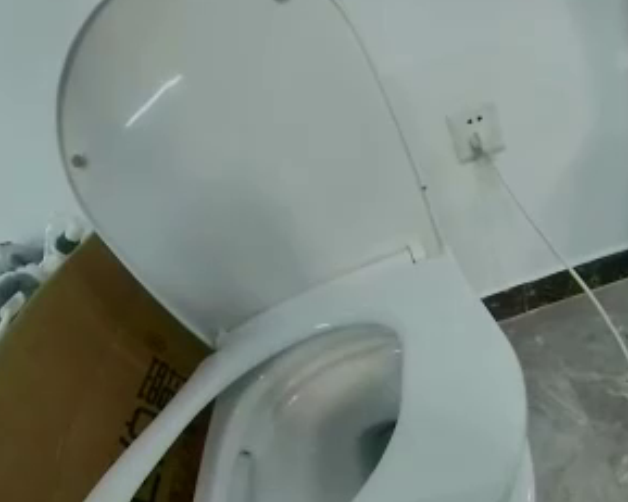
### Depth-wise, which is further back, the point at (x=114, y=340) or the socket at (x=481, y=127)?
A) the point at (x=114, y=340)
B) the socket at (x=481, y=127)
B)

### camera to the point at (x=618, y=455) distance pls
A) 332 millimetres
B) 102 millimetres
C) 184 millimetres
A)

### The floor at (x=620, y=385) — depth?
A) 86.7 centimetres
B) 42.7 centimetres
B)

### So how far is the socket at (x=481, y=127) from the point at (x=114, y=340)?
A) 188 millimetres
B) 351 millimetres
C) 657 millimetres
C)

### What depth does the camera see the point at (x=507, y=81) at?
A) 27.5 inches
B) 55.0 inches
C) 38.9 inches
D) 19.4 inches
D)

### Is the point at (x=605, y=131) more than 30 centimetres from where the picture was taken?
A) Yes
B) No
A)

